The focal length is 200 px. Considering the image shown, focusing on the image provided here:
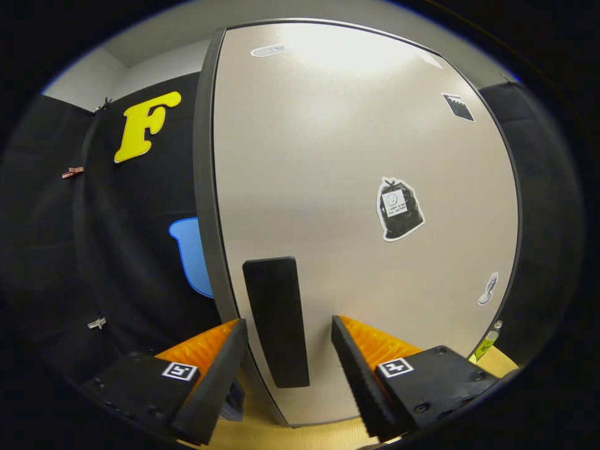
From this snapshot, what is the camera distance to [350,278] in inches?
5.35

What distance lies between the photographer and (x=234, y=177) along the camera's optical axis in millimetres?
121

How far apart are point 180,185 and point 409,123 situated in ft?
1.953

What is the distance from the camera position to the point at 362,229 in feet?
0.439

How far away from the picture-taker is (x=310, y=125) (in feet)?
0.404

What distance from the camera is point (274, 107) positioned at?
119mm

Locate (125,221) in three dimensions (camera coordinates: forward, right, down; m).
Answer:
(0.495, -0.569, -0.021)

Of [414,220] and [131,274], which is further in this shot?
[131,274]

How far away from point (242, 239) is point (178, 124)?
2.160ft

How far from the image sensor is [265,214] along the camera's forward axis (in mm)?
126

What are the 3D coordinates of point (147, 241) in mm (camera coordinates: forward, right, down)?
(513, -476, 54)

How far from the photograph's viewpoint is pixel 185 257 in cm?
49.7

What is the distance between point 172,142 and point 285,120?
0.600 m

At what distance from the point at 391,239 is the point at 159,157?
2.240 ft

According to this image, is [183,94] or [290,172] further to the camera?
[183,94]

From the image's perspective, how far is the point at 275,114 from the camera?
0.120 meters

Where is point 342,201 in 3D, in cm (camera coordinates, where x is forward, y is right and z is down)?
(13.0, 2.7, -1.8)

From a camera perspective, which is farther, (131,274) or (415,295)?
(131,274)

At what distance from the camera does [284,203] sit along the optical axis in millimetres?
126

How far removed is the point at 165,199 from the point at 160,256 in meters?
0.202

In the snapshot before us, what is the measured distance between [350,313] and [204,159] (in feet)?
0.535
